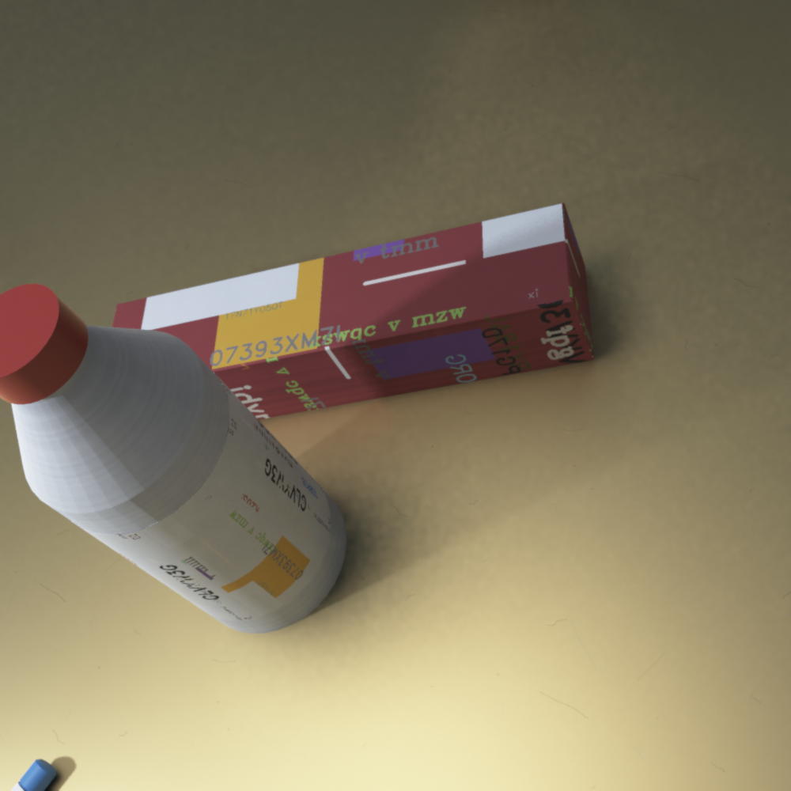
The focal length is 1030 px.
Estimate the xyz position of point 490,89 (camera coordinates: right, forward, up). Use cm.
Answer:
(4.4, 47.9, 14.3)

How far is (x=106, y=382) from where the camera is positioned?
0.278 m

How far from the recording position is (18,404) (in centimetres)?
27.9

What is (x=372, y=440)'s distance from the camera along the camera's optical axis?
40.1cm

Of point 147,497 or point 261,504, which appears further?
point 261,504

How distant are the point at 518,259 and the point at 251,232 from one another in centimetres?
16.6

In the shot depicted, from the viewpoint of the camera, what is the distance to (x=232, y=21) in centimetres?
58.3

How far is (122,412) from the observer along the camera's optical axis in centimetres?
28.0

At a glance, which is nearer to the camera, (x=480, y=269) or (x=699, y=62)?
(x=480, y=269)

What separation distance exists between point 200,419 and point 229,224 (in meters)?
0.222

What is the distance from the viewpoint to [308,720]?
0.350 m

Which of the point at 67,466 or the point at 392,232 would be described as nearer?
the point at 67,466

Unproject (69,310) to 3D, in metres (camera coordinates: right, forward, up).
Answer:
(-0.087, 0.272, 0.023)

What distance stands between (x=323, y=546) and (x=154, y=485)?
0.298ft

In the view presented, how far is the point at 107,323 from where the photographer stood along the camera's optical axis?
490mm

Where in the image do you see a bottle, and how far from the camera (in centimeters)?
[165,464], 28.7 centimeters

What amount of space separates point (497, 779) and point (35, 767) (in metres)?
0.169

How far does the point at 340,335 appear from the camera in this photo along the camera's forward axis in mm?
381
